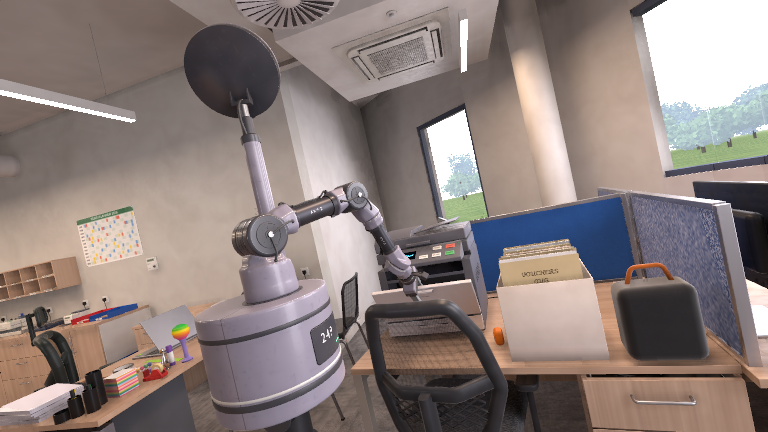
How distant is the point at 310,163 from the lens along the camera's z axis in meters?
3.790

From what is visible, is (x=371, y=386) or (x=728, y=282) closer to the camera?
(x=728, y=282)

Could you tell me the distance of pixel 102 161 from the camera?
4034mm

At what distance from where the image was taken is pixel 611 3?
2.774 meters

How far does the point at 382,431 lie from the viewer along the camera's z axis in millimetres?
2115

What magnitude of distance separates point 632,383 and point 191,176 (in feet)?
13.473

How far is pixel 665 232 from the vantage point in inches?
51.47

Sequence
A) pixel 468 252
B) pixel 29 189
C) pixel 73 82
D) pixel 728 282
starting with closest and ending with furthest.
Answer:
pixel 728 282
pixel 468 252
pixel 73 82
pixel 29 189

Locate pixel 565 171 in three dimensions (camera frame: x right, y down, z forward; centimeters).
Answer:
(170.4, -41.8, 316.6)

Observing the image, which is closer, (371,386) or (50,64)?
(371,386)

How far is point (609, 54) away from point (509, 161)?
1.495 metres

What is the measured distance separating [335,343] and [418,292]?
62.1 cm

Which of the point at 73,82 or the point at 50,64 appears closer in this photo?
the point at 50,64

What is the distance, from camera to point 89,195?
4115 millimetres

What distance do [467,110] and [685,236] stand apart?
367.5 cm

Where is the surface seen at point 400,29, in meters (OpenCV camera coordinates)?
(0.132, -1.496, 2.705)

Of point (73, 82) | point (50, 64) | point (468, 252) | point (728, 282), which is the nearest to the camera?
point (728, 282)

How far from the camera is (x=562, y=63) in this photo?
3.348 meters

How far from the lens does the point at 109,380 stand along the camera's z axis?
163.4 centimetres

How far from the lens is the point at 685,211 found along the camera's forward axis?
1.097 m

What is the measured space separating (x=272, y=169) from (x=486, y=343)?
3.014 m

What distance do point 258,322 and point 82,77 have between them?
4288mm

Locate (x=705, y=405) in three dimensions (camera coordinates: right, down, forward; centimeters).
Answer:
(90.0, 53.0, 94.3)
